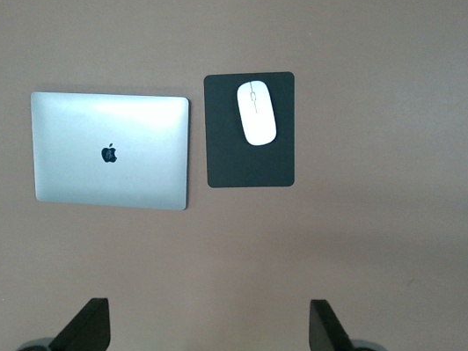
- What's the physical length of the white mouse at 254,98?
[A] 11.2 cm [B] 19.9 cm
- [A] 11.2 cm
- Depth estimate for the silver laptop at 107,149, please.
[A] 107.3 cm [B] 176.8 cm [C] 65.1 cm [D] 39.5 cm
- [C] 65.1 cm
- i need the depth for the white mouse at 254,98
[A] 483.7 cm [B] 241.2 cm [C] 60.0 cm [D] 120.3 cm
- [C] 60.0 cm
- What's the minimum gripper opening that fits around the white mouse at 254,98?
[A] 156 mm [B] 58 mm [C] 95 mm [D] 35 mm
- [B] 58 mm
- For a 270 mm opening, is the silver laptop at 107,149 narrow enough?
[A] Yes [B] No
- [A] Yes
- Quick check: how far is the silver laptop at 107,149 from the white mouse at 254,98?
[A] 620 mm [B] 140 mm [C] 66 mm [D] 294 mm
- [D] 294 mm
